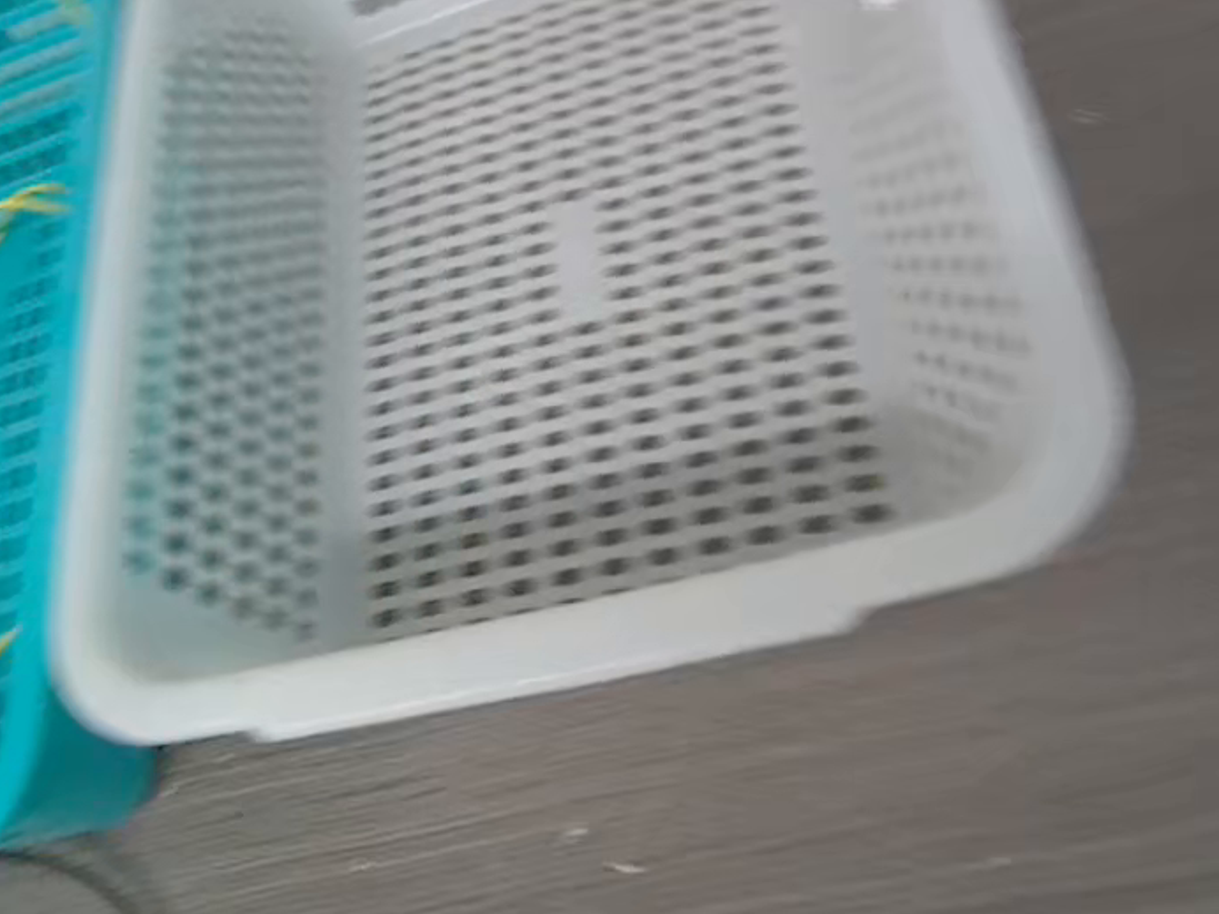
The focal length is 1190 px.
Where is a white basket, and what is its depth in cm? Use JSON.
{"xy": [602, 352], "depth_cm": 41.4}
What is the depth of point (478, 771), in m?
0.37
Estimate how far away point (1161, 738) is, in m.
0.31
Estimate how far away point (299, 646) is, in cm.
37.3
